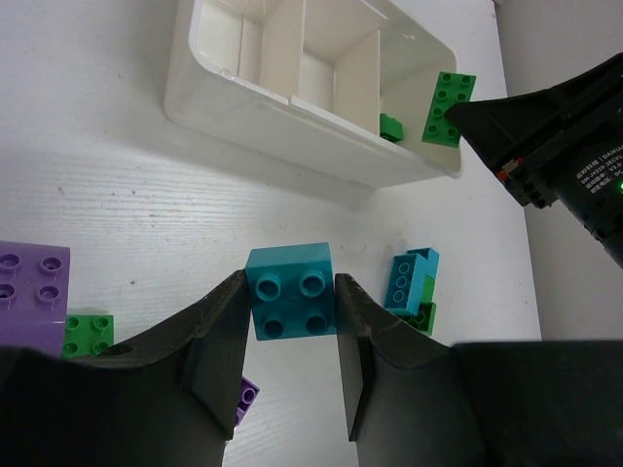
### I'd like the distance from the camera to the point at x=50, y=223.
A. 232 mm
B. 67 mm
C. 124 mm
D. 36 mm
A

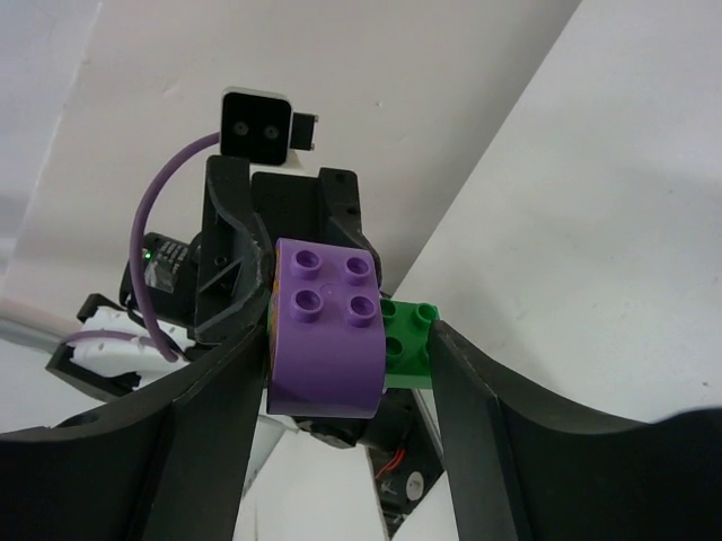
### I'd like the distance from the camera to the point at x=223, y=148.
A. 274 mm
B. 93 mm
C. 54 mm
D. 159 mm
A

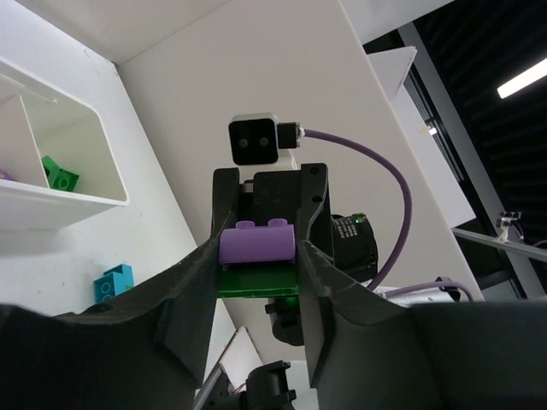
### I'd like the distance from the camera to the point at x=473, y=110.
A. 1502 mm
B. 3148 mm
B

